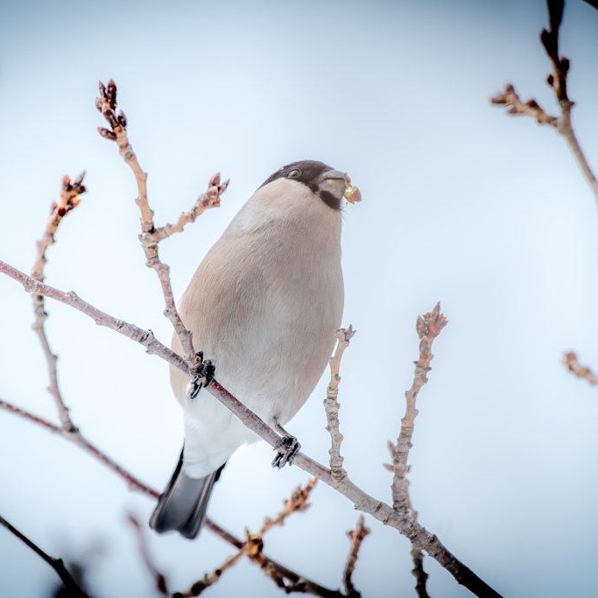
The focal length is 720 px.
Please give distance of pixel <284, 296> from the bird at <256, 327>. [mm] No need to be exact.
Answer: 14 millimeters
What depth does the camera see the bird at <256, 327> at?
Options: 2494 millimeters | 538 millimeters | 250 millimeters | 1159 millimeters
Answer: 250 millimeters
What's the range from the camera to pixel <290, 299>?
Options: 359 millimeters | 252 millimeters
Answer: 252 millimeters
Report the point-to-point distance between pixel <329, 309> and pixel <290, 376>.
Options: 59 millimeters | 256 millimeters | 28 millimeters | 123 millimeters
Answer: 28 millimeters
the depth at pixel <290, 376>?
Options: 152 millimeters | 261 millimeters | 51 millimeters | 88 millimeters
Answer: 261 millimeters
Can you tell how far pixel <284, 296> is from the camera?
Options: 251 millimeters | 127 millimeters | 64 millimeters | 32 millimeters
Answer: 251 millimeters
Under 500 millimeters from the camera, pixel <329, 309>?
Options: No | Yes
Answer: Yes
